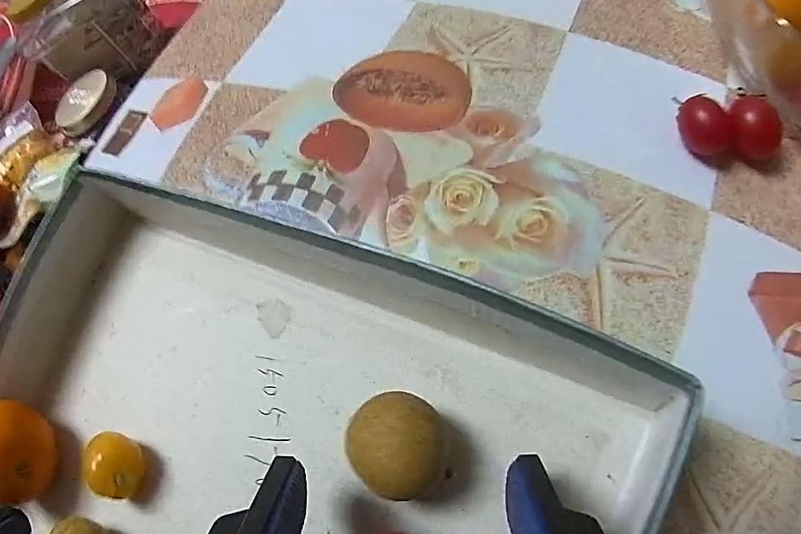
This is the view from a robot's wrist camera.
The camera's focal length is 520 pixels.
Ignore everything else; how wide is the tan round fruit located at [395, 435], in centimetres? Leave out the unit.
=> 2.5
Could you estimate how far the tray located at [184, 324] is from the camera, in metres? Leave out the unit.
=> 0.165
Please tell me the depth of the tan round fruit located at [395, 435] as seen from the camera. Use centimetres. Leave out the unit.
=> 11.9
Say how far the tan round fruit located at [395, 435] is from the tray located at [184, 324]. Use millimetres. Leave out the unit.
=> 90
